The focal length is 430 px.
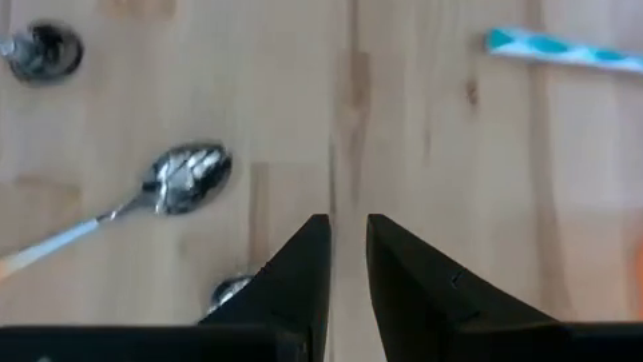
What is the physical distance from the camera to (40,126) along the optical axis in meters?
0.22

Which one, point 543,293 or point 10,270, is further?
point 543,293

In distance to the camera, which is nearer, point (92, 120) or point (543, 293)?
point (92, 120)

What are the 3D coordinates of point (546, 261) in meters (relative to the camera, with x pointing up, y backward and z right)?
(-0.046, -0.252, 0.129)

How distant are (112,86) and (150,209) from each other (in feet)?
0.23

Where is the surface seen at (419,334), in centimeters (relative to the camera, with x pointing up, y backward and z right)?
(-2.6, -7.6, 1.7)

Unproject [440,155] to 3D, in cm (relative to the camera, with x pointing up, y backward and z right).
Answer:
(1.5, -24.8, 6.8)

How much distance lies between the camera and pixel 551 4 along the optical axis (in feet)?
0.86

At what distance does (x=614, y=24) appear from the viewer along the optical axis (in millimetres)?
266

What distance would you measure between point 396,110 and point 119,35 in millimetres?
158

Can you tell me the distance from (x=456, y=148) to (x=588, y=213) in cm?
8.8

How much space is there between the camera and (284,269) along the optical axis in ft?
0.24

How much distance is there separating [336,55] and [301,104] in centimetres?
3.5

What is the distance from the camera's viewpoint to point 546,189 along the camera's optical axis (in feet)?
0.83

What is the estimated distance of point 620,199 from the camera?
0.26 metres

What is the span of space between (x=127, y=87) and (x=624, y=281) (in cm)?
30.3

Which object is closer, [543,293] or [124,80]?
[124,80]

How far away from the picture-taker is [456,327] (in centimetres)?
6.2

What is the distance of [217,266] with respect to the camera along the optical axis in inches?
9.09

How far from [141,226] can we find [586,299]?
252mm

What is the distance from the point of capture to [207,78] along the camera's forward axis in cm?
23.5
